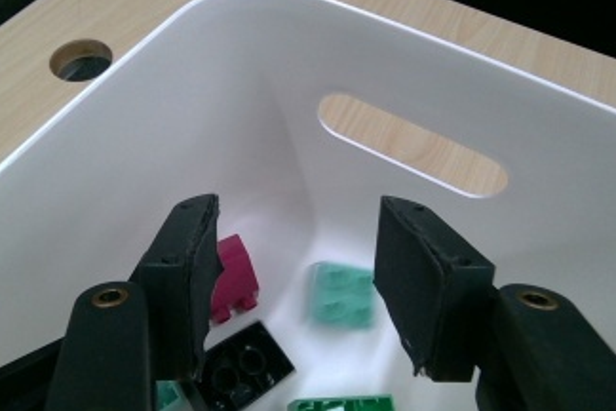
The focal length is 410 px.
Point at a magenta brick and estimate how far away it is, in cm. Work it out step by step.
Location: (234, 276)
Edges: (234, 234), (234, 311)
Span in the image = 311 - 234 = 77 px
True span ≈ 4.4 cm
Depth = focal length · true span / span in the image = 410 · 4.4 / 77 = 23.4 cm
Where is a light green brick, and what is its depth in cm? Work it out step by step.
Location: (343, 293)
Edges: (308, 296), (373, 296)
Span in the image = 373 - 308 = 65 px
True span ≈ 3.7 cm
Depth = focal length · true span / span in the image = 410 · 3.7 / 65 = 23.3 cm
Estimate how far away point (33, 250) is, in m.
0.125
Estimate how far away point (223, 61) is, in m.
0.163
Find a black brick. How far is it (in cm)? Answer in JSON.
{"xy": [242, 371], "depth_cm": 19.4}
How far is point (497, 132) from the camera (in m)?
0.147
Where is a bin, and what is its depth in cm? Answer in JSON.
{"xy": [147, 124], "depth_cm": 14.9}
